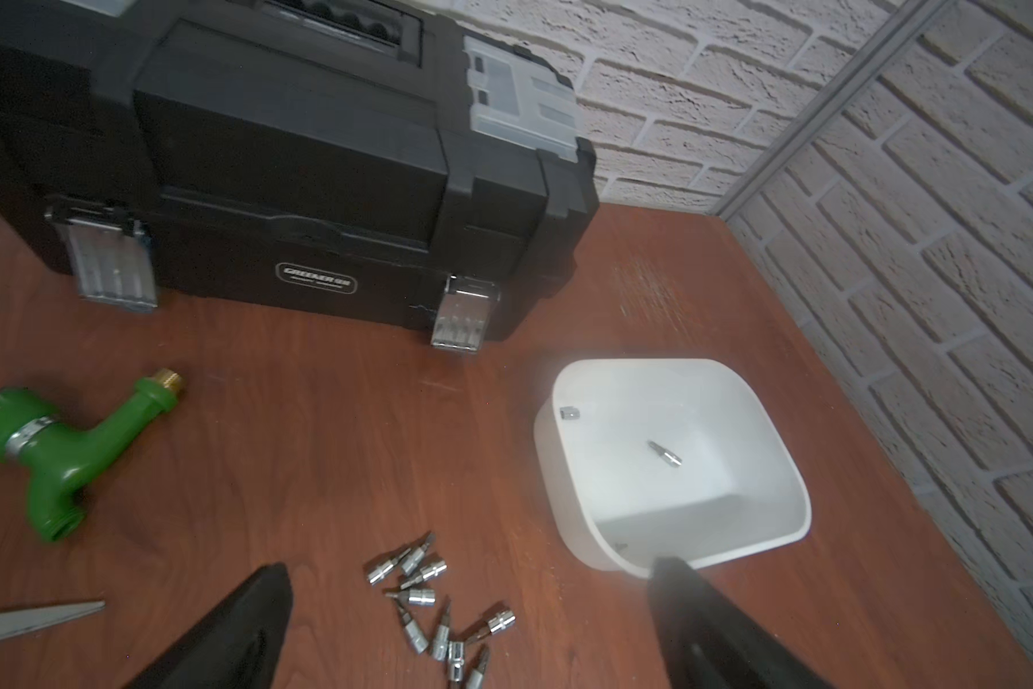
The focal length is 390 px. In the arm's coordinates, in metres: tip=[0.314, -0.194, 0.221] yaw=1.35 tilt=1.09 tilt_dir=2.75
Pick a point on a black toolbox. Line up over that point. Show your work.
Black toolbox: at (342, 159)
Spot straight below the gripper: (377, 612)
Offset right in the picture ≈ -0.067 m
Offset up in the picture ≈ 0.210 m
Picture right, in the arm's axes = (cos(yaw), sin(yaw)) = (cos(1.35), sin(1.35)) = (0.219, 0.976)
Picture up, in the arm's axes = (-sin(yaw), cos(yaw)) = (-0.976, 0.219)
Move = offset right × picture right + offset up × picture up = -0.067 × (0.219, 0.976) + 0.210 × (-0.976, 0.219) = (-0.220, -0.019) m
New position = tip + move = (0.314, -0.194) + (-0.220, -0.019) = (0.094, -0.213) m
Distance to move = √((-0.220)² + (-0.019)²) = 0.221 m
Lined up to begin with (within 0.02 m)? 0.221 ≥ 0.02, so no
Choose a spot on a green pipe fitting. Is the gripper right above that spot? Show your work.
Green pipe fitting: at (36, 446)
Spot straight below the gripper: (377, 612)
Offset right in the picture ≈ -0.211 m
Offset up in the picture ≈ 0.076 m
Picture right, in the arm's axes = (cos(yaw), sin(yaw)) = (cos(1.35), sin(1.35)) = (0.219, 0.976)
Picture up, in the arm's axes = (-sin(yaw), cos(yaw)) = (-0.976, 0.219)
Move = offset right × picture right + offset up × picture up = -0.211 × (0.219, 0.976) + 0.076 × (-0.976, 0.219) = (-0.120, -0.189) m
New position = tip + move = (0.314, -0.194) + (-0.120, -0.189) = (0.194, -0.383) m
Distance to move = √((-0.120)² + (-0.189)²) = 0.224 m
Lined up (within 0.02 m)? 0.224 ≥ 0.02, so no
